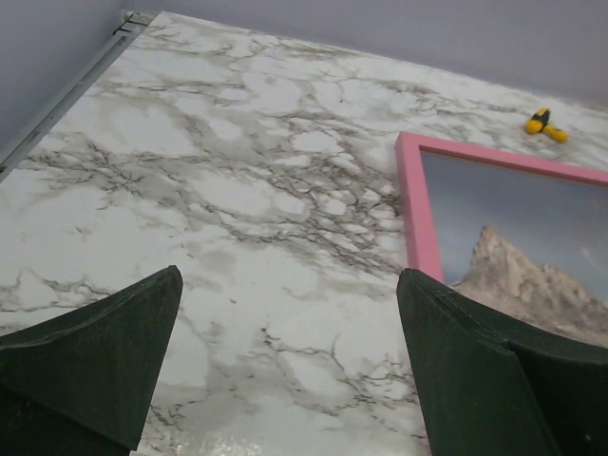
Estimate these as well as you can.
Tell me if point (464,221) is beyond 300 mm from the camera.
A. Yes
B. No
A. Yes
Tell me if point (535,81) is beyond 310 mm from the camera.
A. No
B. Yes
B. Yes
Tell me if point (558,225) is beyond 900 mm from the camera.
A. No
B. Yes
A. No
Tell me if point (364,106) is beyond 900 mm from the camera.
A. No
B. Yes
A. No
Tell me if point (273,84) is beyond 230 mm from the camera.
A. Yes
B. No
A. Yes
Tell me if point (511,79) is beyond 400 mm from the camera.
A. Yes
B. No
A. Yes
